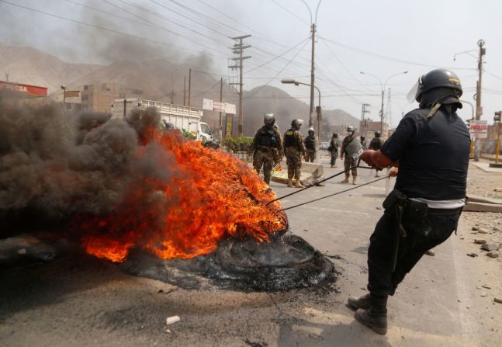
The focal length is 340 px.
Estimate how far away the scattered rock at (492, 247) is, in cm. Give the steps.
Endpoints: (480, 247), (501, 247)
Actual size ≈ 32.8 cm
Size in the image = 501 - 480 = 21 px
Depth = focal length × actual size / size in the image = 340 × 32.8 / 21 = 531.0 cm
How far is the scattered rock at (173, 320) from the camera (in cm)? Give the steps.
Endpoints: (165, 321), (180, 318)
Actual size ≈ 12.1 cm
Size in the image = √((180 - 165)² + (321 - 318)²) = 15 px
Depth = focal length × actual size / size in the image = 340 × 12.1 / 15 = 274.3 cm
